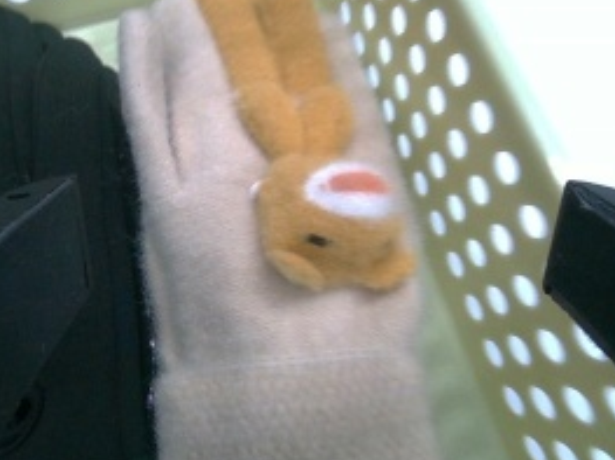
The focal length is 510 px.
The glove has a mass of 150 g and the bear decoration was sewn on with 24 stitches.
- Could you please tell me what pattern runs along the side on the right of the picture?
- Rows of oval holes
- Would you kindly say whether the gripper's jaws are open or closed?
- Open
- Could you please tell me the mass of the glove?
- 150 g
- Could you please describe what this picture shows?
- A beige knitted glove with an orange-brown toy bear on it lies in a green container with holes, next to some black fabric, with dark gripper jaws at both edges.
- What's the camera depth reading for the beige glove at pixel <258, 318>, in centimetres?
- Along the camera's viewing axis, the beige glove at pixel <258, 318> is 13.2 cm out.
- does the basket at pixel <492, 166> sit further than 6 cm away from the lens
- yes
